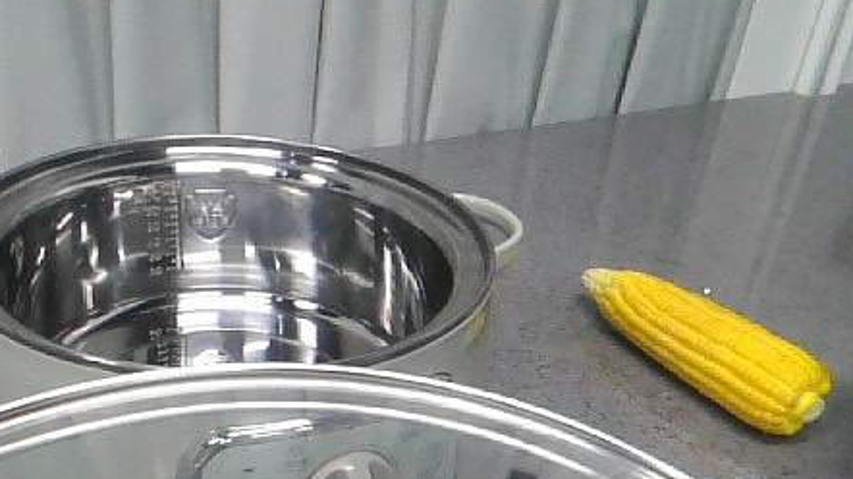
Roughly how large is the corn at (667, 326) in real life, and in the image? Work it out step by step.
Real size ~ 17.6 cm
Edges: (583, 280), (821, 411)
Size in pixels = sqrt((821 - 583)**2 + (411 - 280)**2) = 272 px
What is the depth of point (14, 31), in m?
0.690
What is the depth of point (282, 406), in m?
0.192
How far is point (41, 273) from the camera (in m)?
0.460
